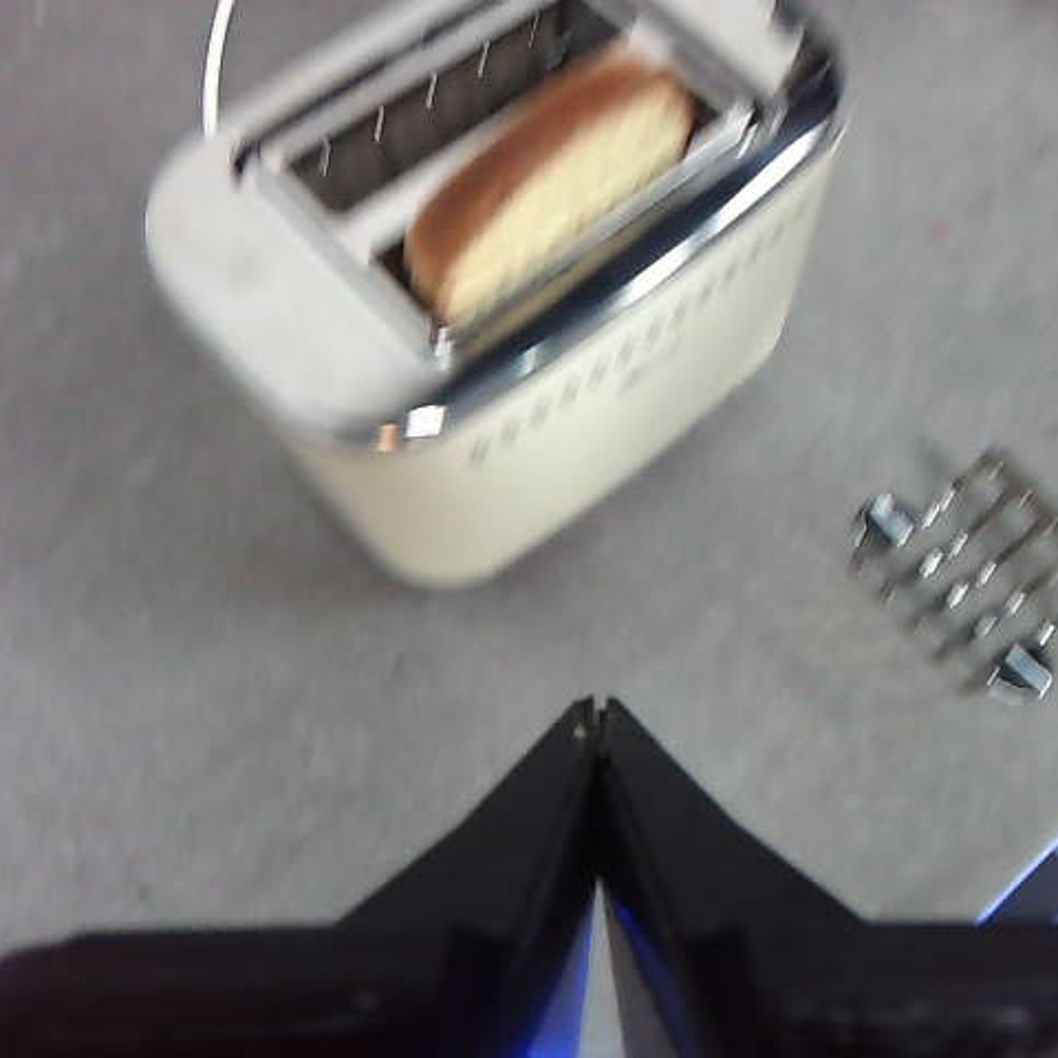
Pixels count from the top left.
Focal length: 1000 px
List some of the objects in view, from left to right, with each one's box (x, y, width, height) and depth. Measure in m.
cream toaster: [145, 0, 697, 586]; 0.344 m
bread slice: [406, 44, 291, 280]; 0.335 m

